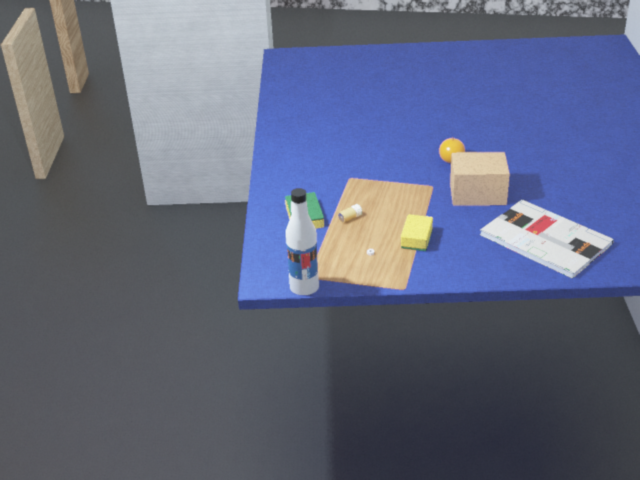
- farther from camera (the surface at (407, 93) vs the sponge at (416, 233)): the surface at (407, 93)
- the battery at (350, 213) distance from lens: 2.07 m
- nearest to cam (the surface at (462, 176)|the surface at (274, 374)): the surface at (462, 176)
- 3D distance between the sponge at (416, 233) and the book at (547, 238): 0.28 m
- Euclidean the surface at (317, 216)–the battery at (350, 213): 0.08 m
